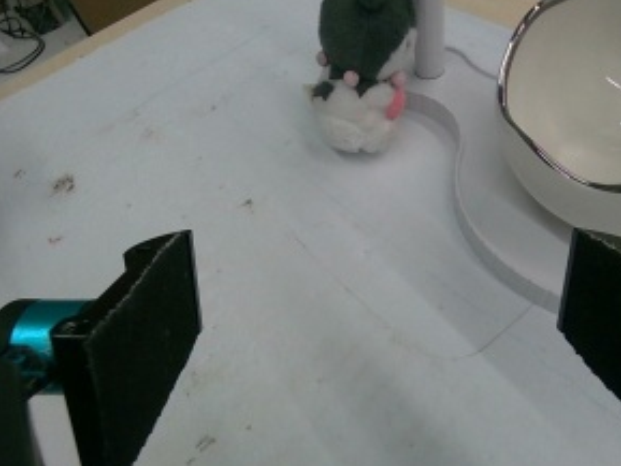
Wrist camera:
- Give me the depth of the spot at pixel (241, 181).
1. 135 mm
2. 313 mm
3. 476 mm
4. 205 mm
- 2
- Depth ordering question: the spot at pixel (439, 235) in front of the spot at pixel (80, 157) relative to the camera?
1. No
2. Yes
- 2
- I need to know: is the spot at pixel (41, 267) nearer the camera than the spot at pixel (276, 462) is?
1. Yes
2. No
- 2
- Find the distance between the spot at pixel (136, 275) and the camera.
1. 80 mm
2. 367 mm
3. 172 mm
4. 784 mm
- 1
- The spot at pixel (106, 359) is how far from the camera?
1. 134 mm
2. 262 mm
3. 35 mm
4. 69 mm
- 4
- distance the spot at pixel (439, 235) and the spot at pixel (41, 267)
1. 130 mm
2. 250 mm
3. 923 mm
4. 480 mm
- 2
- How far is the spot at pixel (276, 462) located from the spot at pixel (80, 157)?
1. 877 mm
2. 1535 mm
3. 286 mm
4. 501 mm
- 3
